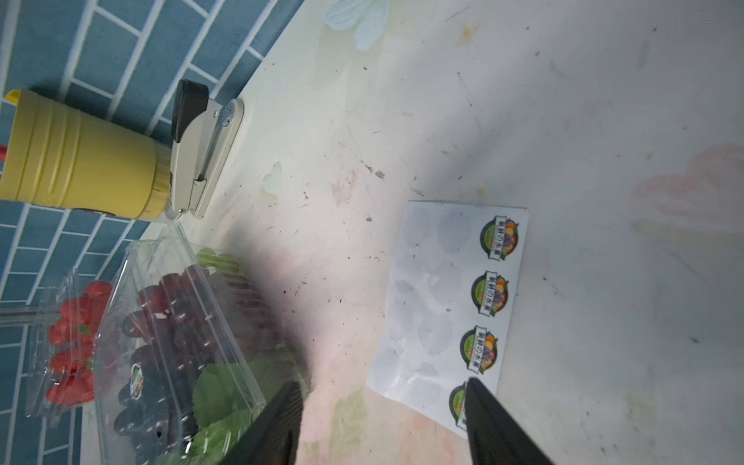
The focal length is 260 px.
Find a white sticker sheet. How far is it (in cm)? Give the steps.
Position in the image: (455, 305)
Endpoints: (386, 299), (509, 326)
Size in pixels = sqrt((509 - 386)^2 + (326 - 299)^2) = 126 px
Physical size: about 7.7 cm
Distance from the camera = focal length * physical size / size in pixels = 260 * 7.7 / 126 = 15.9 cm
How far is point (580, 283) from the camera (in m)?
0.126
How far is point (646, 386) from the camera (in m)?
0.109
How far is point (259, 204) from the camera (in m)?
0.292
